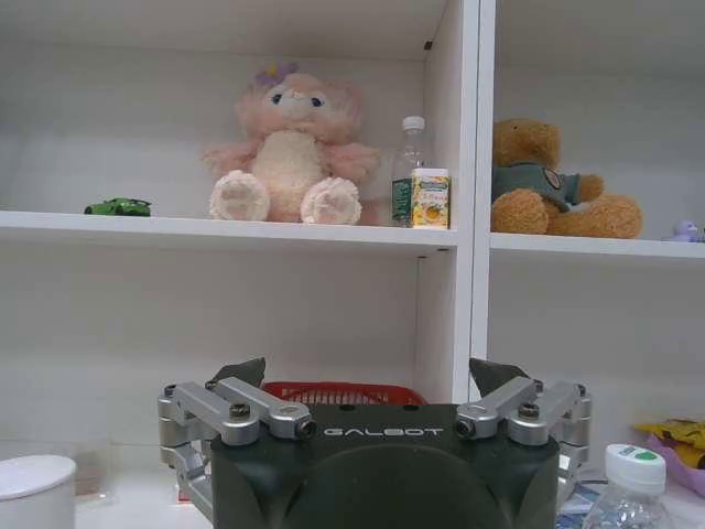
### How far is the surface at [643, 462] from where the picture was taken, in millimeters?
260 mm

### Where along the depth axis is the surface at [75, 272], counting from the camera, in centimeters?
71.0 cm

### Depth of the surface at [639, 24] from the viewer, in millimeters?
614 mm

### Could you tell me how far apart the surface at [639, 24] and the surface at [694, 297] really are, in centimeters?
45.8 cm

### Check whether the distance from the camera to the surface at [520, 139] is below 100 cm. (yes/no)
yes

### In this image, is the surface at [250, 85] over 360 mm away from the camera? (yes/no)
yes

